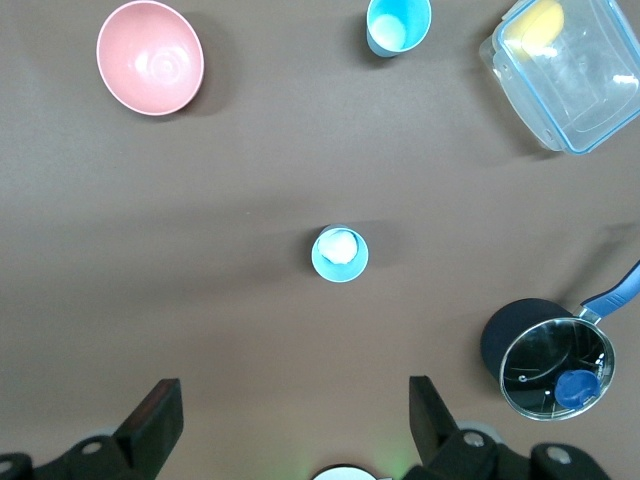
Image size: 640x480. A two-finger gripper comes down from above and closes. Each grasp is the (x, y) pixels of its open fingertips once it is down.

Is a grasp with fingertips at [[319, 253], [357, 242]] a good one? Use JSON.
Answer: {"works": false, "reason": "too_narrow"}

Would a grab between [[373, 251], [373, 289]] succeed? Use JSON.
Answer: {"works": false, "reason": "slips"}

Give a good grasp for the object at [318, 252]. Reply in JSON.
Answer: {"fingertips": [[309, 262], [370, 252]]}

